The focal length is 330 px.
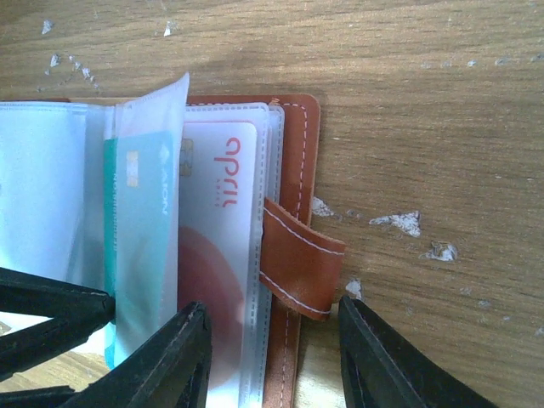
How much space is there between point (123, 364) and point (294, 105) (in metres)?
0.078

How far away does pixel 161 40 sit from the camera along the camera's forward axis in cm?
11.7

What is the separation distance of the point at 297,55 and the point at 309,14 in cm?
1.2

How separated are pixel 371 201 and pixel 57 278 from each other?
0.121 meters

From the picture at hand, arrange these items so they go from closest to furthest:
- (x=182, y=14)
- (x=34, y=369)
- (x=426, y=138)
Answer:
(x=426, y=138) → (x=182, y=14) → (x=34, y=369)

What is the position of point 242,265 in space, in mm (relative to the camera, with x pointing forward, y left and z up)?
(95, 9, -17)

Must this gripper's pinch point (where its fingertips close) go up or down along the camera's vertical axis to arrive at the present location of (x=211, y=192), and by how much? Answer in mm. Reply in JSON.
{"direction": "up", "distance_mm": 37}

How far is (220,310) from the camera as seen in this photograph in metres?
0.098

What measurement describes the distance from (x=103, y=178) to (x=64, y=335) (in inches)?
2.17

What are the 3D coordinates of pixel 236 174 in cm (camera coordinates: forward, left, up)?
(9.3, 1.0, 0.9)

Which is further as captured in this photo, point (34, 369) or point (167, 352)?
point (34, 369)

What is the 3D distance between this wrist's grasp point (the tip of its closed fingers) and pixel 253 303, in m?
0.008

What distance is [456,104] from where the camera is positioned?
8.4 cm

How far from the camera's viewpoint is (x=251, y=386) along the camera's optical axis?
103 mm

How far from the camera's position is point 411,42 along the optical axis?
0.284 feet

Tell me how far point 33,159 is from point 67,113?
24 millimetres

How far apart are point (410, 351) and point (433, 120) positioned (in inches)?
2.24

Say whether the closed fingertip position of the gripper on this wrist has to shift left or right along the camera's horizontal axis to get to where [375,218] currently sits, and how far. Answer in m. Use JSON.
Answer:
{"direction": "right", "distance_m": 0.028}

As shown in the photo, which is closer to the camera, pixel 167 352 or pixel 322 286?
pixel 167 352

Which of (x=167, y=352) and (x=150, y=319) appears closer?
(x=167, y=352)

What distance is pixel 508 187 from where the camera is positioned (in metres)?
0.080

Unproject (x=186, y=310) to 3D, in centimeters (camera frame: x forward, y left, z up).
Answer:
(8.5, 2.2, -2.7)

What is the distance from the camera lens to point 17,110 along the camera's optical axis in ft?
0.416

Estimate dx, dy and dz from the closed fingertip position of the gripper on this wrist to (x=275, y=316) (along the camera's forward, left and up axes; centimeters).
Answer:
(0.6, 0.0, -0.1)

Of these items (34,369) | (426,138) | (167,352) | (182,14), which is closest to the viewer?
(167,352)

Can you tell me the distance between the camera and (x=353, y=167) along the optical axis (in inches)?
3.71

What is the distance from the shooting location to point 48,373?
5.98 inches
